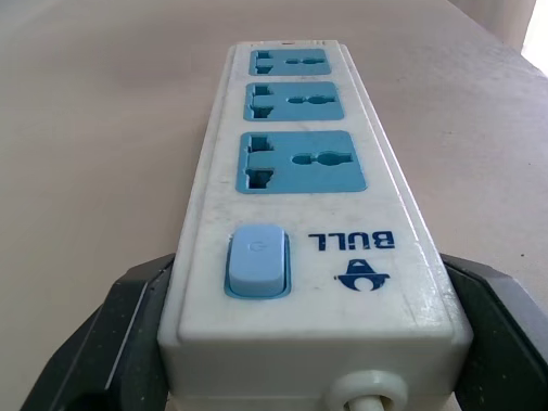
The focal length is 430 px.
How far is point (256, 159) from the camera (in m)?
0.120
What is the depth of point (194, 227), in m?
0.100
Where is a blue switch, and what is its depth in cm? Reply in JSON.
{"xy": [256, 267], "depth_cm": 8.3}
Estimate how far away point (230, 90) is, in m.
0.162
